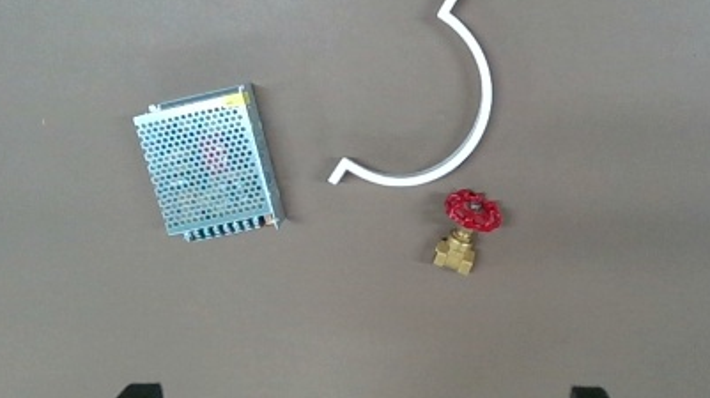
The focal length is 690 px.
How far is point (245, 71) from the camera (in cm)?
61.3
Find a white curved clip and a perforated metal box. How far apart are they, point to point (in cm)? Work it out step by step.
White curved clip: at (445, 15), depth ≈ 57.6 cm
Perforated metal box: at (200, 140), depth ≈ 59.1 cm
Gap in the image plane ≈ 23.4 cm
Depth gap = 59.1 − 57.6 = 1.5 cm
Distance = √(gap in the image plane² + depth gap²) = √(23.4² + 1.5²) = 23.4 cm
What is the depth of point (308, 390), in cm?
67.0
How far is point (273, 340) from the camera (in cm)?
66.1
